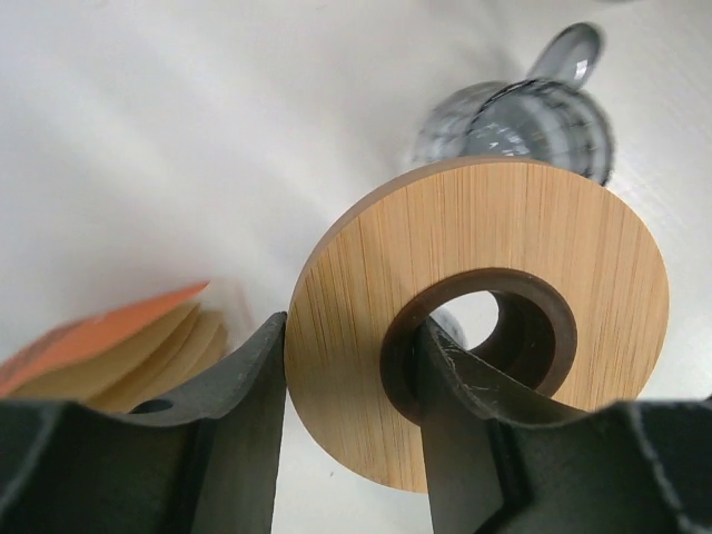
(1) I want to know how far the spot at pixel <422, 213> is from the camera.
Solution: The spot at pixel <422, 213> sits about 11.6cm away.
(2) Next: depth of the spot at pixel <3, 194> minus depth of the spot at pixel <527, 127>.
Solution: Around 9.8cm, I think.
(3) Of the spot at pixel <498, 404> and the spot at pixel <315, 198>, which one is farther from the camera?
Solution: Farther: the spot at pixel <315, 198>
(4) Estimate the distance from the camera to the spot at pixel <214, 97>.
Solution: That's 30.2cm.
